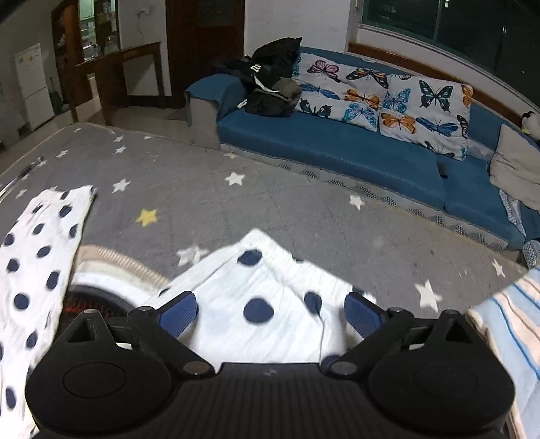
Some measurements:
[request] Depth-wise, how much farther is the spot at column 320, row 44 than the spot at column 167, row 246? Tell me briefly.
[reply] It's 45.6 inches farther away.
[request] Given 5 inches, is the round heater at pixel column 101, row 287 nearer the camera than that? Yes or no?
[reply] no
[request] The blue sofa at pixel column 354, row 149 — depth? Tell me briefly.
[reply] About 41.0 inches.
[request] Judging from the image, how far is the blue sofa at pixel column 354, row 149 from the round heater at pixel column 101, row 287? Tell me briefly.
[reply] Roughly 43.3 inches.
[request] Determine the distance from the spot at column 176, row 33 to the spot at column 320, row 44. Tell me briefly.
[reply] I'd say 55.2 inches.
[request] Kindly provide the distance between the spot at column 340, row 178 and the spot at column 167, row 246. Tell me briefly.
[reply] Close to 37.0 inches.
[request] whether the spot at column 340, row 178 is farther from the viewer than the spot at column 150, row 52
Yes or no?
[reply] no
